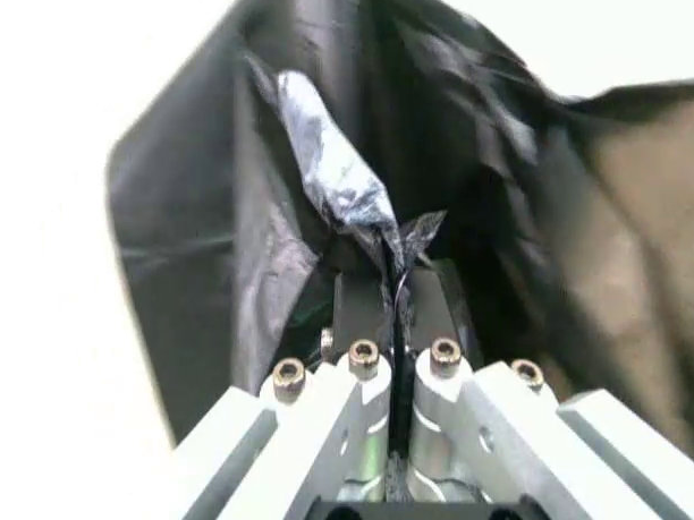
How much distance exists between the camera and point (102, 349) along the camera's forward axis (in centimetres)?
24.3

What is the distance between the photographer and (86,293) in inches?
9.13

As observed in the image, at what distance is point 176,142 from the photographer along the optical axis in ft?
0.706

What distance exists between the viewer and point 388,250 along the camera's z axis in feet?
0.378

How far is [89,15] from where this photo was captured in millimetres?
198

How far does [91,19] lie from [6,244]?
10.8 cm

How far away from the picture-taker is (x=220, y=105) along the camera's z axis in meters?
0.215

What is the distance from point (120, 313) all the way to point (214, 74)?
133 mm

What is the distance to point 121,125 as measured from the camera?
216mm

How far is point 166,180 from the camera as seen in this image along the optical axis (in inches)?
8.53

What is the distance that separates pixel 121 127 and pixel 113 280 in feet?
0.240

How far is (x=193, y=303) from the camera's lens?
0.221 m

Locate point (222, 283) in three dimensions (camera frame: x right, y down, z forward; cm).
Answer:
(-7.4, 1.1, 22.0)

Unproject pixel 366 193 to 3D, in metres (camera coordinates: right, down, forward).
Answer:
(0.007, -0.016, 0.120)

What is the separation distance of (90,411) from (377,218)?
245 millimetres

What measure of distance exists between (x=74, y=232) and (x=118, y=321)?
0.164 ft

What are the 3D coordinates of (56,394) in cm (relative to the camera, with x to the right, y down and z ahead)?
(-19.1, 6.6, 24.0)

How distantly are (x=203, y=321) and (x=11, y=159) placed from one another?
0.122 metres
